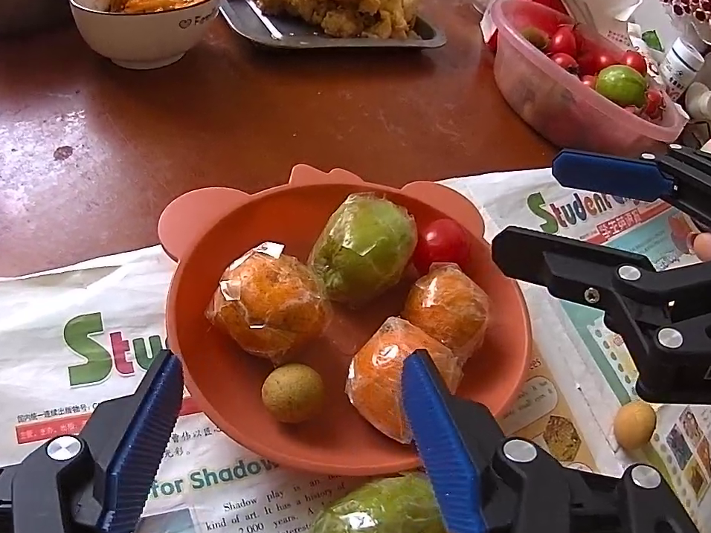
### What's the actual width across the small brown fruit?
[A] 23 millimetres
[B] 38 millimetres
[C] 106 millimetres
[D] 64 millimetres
[A] 23 millimetres

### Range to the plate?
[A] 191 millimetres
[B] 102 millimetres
[A] 191 millimetres

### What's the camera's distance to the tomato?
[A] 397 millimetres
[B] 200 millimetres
[B] 200 millimetres

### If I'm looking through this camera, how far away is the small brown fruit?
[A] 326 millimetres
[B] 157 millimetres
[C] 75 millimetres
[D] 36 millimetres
[B] 157 millimetres

